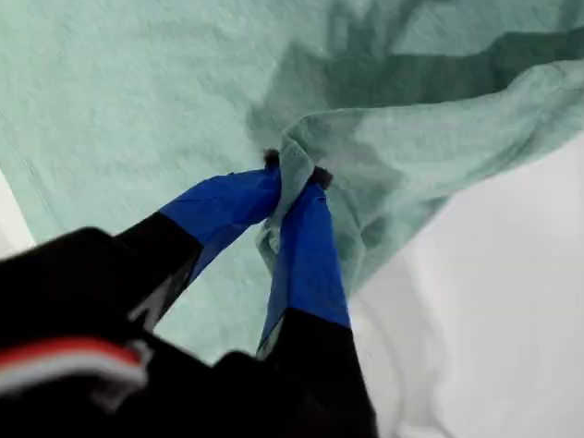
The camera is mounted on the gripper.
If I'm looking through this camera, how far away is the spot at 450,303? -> 26.1 centimetres.
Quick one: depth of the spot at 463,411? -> 28.5 centimetres.
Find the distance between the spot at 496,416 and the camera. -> 27.8 centimetres.
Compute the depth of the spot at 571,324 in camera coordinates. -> 24.5 centimetres.
